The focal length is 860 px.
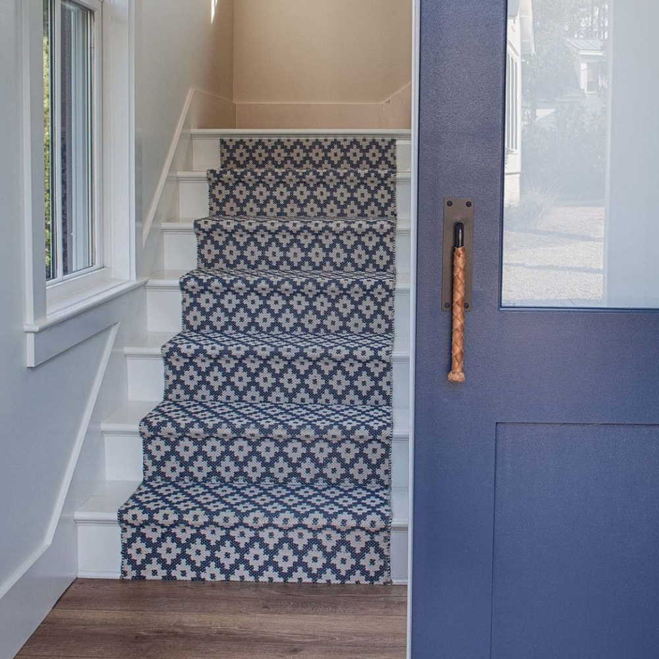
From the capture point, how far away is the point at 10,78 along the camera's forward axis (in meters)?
2.03

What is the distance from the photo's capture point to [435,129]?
1603mm

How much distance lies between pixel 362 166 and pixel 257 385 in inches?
54.2

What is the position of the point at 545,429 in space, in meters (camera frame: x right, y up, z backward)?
(0.42, -0.19, -1.67)

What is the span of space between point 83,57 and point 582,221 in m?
1.85

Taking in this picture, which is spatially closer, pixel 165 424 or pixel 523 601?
pixel 523 601

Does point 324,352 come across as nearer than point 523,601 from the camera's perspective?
No

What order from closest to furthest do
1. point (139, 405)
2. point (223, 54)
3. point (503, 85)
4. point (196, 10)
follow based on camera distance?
point (503, 85)
point (139, 405)
point (196, 10)
point (223, 54)

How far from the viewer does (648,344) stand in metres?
1.64

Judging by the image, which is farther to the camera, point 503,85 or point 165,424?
point 165,424

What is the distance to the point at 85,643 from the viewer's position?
2.13 metres

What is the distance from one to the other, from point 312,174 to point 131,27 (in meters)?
0.96

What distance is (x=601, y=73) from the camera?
5.23ft

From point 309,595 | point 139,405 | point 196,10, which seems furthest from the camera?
point 196,10

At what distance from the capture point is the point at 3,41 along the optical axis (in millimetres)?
1973

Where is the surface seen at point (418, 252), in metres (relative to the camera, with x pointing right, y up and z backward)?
(0.17, 0.14, -1.63)

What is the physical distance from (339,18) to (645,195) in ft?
12.3

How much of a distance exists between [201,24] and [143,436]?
2292 millimetres

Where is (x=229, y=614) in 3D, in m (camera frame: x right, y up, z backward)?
(-0.27, -0.75, -2.29)

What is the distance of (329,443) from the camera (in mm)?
2611

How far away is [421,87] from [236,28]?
371cm

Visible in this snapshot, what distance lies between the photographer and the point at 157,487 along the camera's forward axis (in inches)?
104

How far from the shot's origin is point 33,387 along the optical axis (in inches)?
86.0
